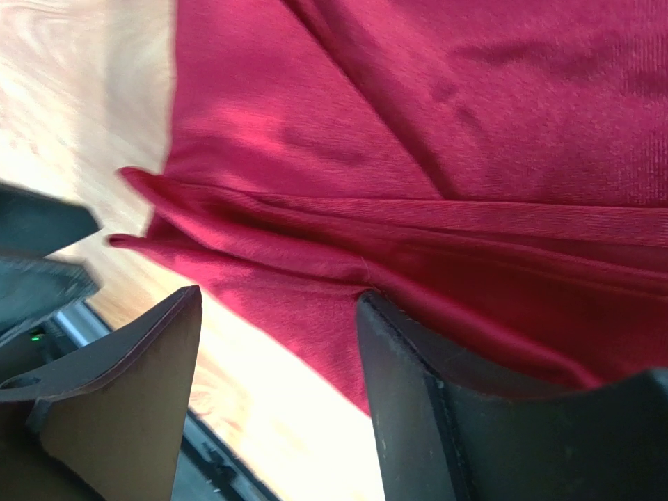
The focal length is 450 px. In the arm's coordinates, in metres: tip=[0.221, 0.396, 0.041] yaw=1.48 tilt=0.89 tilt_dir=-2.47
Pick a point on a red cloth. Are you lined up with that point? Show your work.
Red cloth: pixel (457, 154)
Where the gripper would land if lowered vertically: (304, 288)
Gap right in the picture ≈ 0.046 m
Gap up in the picture ≈ 0.048 m
Picture right, in the arm's axes = (cos(yaw), sin(yaw)) = (cos(1.48), sin(1.48)) = (0.091, 0.996)
Picture up, in the arm's axes = (-sin(yaw), cos(yaw)) = (-0.996, 0.091)
Move = gap right × picture right + gap up × picture up = 0.046 × (0.091, 0.996) + 0.048 × (-0.996, 0.091) = (-0.044, 0.050) m
Target = tip + move = (0.221, 0.396) + (-0.044, 0.050) = (0.177, 0.446) m
Distance to move = √((-0.044)² + 0.050²) = 0.067 m
Lined up (within 0.02 m)? 0.067 ≥ 0.02, so no
